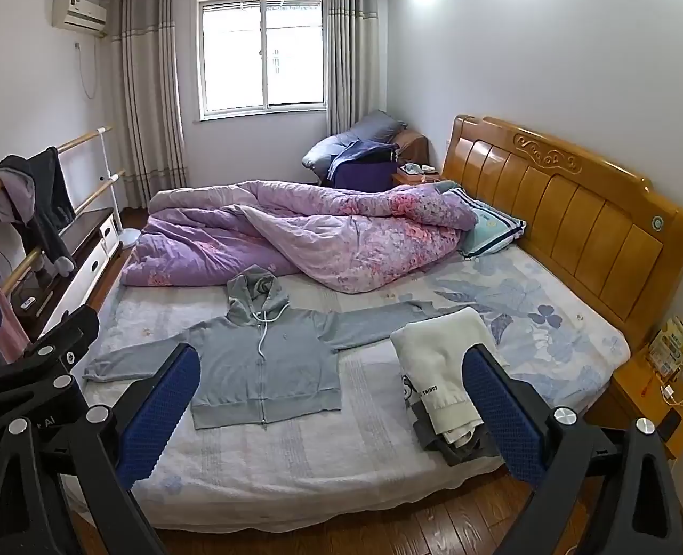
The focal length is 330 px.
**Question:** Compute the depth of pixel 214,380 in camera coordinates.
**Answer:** 0.88 metres

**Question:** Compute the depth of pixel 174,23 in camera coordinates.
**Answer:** 2.24 metres

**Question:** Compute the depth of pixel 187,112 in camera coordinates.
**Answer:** 2.87 metres

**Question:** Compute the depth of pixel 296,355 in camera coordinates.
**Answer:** 0.99 metres

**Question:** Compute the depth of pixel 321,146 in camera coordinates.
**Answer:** 3.05 metres

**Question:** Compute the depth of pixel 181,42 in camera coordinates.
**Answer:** 2.43 metres

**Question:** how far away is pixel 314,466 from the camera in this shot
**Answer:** 0.70 metres

